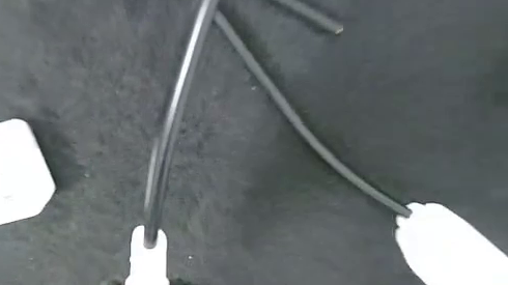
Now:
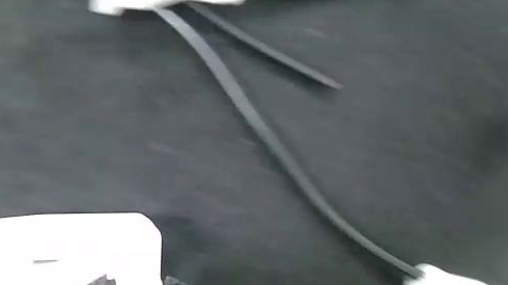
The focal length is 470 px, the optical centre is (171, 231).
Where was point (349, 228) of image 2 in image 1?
[343, 165]
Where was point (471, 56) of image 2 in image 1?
out of view
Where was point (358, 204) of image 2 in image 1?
[354, 142]
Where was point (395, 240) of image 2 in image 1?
[388, 173]
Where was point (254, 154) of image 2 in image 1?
[252, 101]
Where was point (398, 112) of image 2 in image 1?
[405, 46]
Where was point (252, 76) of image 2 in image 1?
[249, 21]
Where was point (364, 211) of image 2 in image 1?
[359, 148]
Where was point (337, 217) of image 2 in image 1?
[331, 155]
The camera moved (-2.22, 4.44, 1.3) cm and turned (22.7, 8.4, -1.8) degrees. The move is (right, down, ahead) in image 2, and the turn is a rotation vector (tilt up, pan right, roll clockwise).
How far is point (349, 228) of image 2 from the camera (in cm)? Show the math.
In image 1: (343, 165)
Lens distortion: small
With the camera's turn undone = (343, 165) rotated by (-22.7, -8.4, 1.8) degrees = (270, 358)
Disparity in y = 358 - 228 = 130 px
Pixels from centre = 358 - 231 = 127 px
Depth = (focal length * move down - pixels from centre * move ahead) / disparity = (470 * 4.44 - 127 * 1.3) / 130 = (2086.8 - 165.1) / 130 = 1921.7 / 130 = 14.8 cm
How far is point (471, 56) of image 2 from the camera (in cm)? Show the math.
In image 1: out of view, so can't triangulate
Depth by eye: about 14.8 cm
